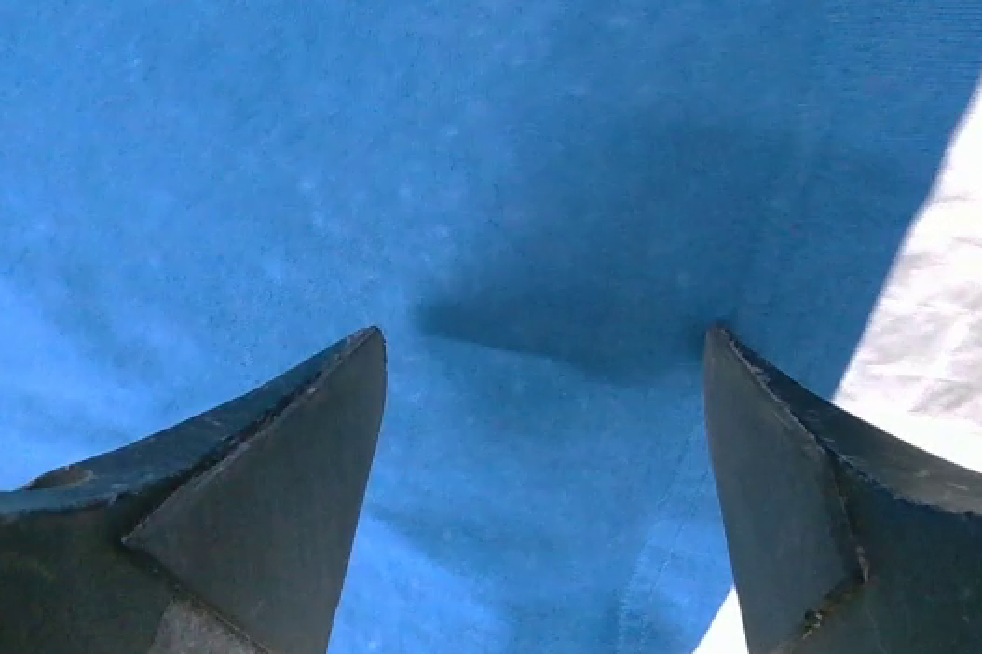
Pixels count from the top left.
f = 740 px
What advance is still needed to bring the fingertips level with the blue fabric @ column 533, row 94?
0.024m.
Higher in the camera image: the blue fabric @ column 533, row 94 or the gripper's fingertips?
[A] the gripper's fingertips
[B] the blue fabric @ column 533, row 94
[B]
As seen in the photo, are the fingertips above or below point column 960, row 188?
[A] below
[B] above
[A]
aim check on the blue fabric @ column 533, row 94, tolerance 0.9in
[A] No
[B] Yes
[A]
